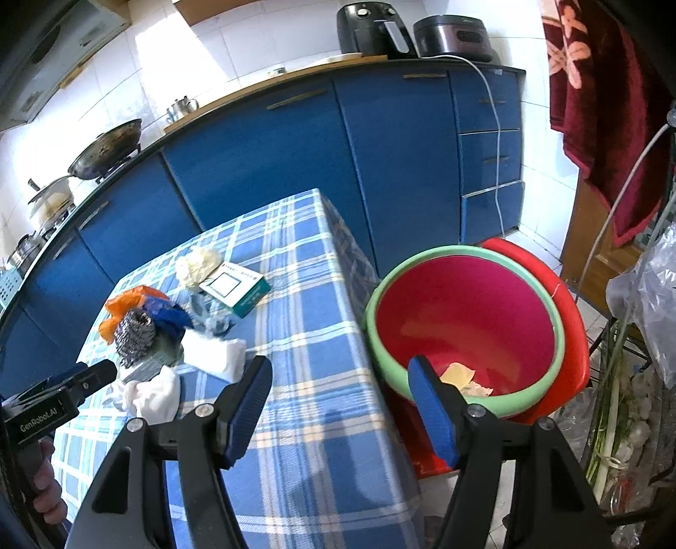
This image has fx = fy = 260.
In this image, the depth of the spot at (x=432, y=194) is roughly 79cm.
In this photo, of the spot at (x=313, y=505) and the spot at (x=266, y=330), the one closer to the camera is the spot at (x=313, y=505).
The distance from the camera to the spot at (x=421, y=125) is 62cm.
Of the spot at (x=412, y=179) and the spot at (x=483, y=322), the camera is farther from the spot at (x=412, y=179).
